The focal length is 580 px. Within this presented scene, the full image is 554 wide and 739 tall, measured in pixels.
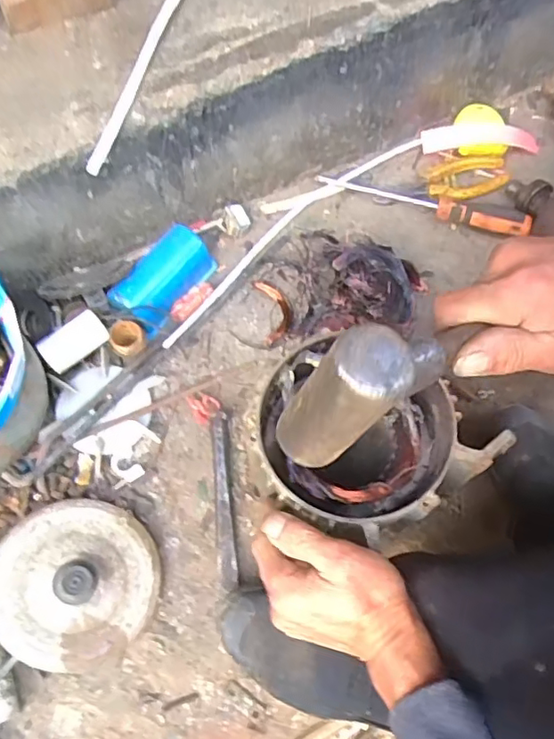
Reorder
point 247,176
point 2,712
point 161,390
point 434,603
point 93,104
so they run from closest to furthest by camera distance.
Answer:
point 434,603
point 2,712
point 93,104
point 161,390
point 247,176

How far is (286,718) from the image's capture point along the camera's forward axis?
0.535 meters

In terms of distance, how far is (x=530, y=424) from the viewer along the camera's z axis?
0.559 meters

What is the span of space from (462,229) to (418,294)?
11.7 cm

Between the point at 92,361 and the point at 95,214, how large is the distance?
0.150m

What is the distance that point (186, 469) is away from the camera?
590 mm

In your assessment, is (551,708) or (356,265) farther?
(356,265)

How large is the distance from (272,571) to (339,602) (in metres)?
0.053

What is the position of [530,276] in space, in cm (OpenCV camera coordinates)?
(13.8, -5.0, 31.6)

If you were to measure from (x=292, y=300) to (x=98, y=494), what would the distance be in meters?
0.297

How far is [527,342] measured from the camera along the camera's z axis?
316mm

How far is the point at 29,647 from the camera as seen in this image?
0.486 m

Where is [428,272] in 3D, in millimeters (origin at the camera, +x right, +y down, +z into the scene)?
(175, -111, 675)

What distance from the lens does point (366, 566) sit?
1.207 ft

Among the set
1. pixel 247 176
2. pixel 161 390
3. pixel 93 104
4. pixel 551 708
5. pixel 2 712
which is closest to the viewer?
pixel 551 708

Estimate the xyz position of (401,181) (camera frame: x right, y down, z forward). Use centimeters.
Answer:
(15.6, -23.3, 74.2)

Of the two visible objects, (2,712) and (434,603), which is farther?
(2,712)

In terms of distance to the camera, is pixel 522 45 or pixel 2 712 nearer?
pixel 2 712

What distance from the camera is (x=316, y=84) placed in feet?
2.019

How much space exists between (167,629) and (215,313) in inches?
13.10

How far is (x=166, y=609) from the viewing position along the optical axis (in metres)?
0.538

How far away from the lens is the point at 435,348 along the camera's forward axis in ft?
1.023

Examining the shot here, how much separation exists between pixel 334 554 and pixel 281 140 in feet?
1.541
